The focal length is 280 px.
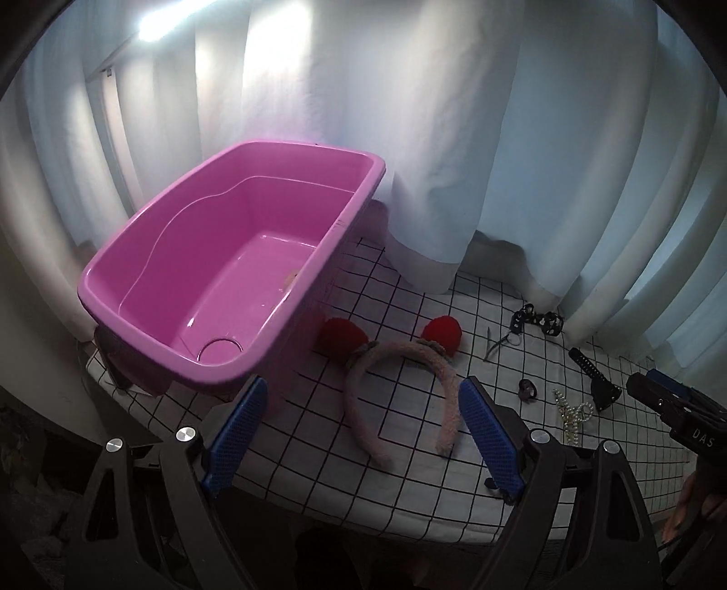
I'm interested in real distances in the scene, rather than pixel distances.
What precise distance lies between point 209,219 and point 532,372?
55.3 cm

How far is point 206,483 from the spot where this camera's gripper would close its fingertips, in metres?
0.088

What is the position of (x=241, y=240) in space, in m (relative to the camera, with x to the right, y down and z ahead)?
(-0.217, -0.113, 0.450)

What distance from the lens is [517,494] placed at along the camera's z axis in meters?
0.054

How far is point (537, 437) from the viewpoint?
0.066 meters

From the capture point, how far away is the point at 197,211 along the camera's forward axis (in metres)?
0.331

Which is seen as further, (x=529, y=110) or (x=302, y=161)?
(x=302, y=161)

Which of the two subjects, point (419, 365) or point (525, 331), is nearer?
point (419, 365)

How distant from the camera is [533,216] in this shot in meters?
0.369

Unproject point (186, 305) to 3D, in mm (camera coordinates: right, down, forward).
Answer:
(-266, 2, 359)

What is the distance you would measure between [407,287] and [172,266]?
0.361 meters

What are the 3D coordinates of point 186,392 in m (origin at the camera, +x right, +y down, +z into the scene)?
(-0.238, 0.119, 0.306)

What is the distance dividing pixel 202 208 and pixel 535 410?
0.571m

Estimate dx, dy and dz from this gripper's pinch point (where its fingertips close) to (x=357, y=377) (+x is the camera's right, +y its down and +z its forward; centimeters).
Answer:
(-0.7, 5.3, 19.5)

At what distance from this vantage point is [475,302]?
0.451 metres

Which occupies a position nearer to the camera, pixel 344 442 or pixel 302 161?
pixel 344 442

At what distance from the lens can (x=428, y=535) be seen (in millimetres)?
234

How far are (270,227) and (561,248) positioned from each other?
1.619ft

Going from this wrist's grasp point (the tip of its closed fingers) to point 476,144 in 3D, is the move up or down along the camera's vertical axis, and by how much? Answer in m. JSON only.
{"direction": "up", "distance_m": 0.217}

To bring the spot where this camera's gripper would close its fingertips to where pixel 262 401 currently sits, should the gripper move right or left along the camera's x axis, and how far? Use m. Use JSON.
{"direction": "left", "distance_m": 0.042}

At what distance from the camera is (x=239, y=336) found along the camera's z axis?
36.2 centimetres

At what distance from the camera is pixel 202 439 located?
68 mm

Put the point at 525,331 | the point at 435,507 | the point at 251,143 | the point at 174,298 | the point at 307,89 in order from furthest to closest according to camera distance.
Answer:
the point at 525,331 → the point at 251,143 → the point at 174,298 → the point at 307,89 → the point at 435,507

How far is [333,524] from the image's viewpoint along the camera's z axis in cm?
24.4

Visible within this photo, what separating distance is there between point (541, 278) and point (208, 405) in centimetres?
53.4

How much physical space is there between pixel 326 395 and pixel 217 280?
259mm

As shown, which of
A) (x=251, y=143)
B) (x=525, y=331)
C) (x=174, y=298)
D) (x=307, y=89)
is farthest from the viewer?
(x=525, y=331)
